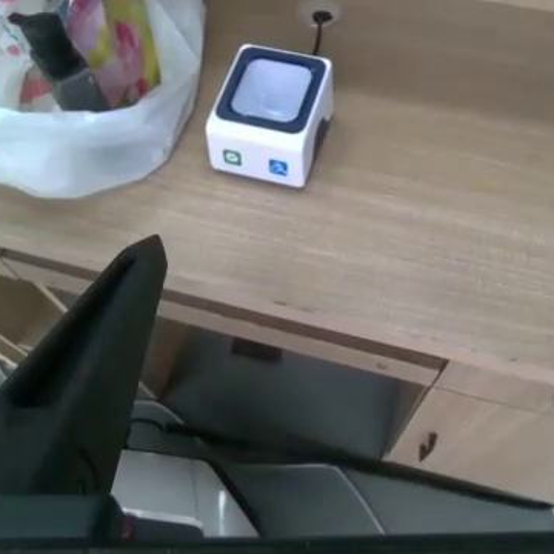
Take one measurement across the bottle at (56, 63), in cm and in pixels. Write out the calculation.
True size ≈ 3.3 cm
Endpoints: (43, 72), (77, 51)
Apparent size = √((77 − 43)² + (72 − 51)²) = 40 px
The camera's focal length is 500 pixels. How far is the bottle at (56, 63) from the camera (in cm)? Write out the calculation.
Depth = focal length × true size / apparent size = 500 × 3.3 / 40 = 41.2 cm
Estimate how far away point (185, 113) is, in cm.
50.2
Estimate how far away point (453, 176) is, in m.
0.488
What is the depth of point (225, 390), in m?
1.084
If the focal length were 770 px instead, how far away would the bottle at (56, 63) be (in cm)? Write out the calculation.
Depth = focal length × true size / apparent size = 770 × 3.3 / 40 = 63.5 cm
